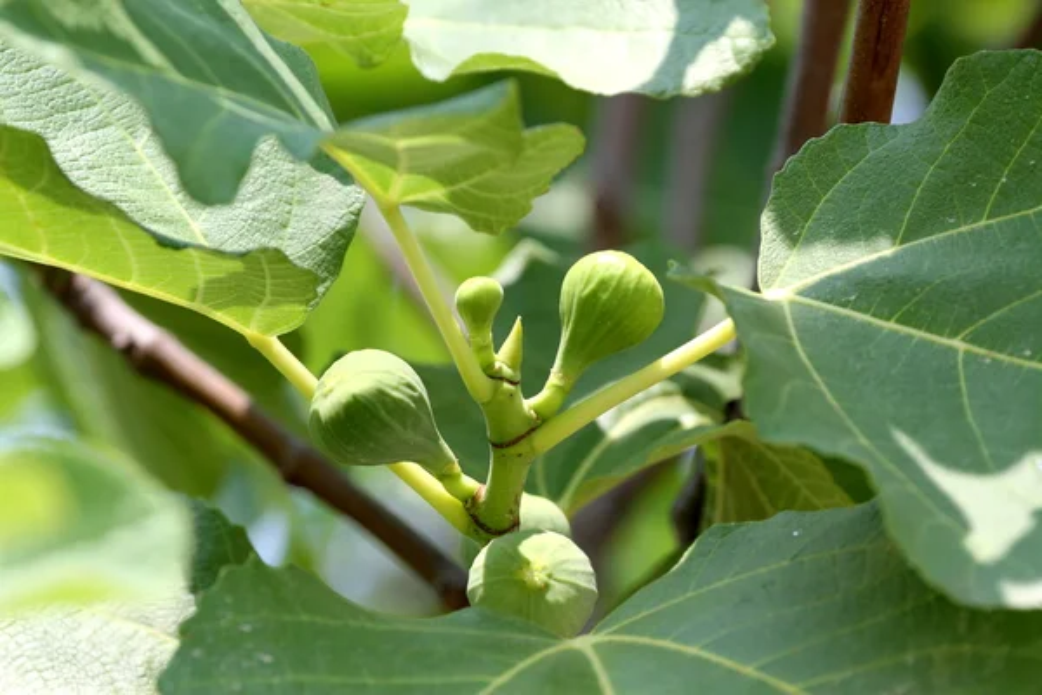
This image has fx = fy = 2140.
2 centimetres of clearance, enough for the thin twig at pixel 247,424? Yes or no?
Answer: Yes.
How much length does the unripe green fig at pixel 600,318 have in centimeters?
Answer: Roughly 4.2 centimetres.
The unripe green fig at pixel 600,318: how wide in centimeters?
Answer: I'd put it at 2.1 centimetres.
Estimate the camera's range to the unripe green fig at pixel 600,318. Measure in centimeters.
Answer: The camera is 49.0 centimetres from the unripe green fig at pixel 600,318.
